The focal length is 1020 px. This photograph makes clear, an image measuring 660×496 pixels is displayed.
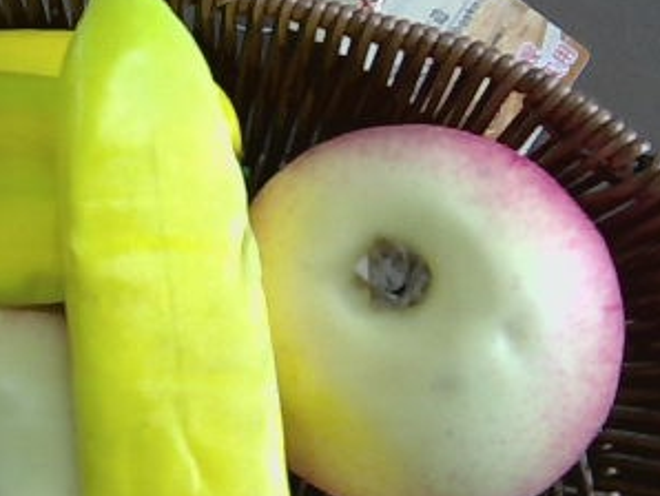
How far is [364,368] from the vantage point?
0.191 metres

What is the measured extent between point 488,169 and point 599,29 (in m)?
0.094

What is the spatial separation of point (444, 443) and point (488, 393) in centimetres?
1.3

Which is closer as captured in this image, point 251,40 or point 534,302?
point 534,302

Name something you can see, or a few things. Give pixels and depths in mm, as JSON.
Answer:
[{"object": "apples", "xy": [430, 315], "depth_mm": 190}]

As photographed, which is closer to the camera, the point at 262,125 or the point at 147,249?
the point at 147,249

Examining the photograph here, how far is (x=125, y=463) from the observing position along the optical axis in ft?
0.536

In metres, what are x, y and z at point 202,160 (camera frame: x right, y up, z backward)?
(-0.022, 0.015, -0.176)

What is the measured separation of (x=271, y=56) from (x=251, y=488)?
4.34 inches

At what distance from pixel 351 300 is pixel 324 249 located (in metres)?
0.011

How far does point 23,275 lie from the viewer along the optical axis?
206mm

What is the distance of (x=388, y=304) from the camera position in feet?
0.629

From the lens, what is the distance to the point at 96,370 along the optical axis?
0.167 meters

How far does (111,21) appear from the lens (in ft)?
0.604

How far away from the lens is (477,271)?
19.0cm

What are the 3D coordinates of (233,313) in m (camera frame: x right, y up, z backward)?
(-0.016, -0.011, -0.172)

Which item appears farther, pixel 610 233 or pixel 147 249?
pixel 610 233

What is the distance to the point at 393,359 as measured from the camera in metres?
0.190
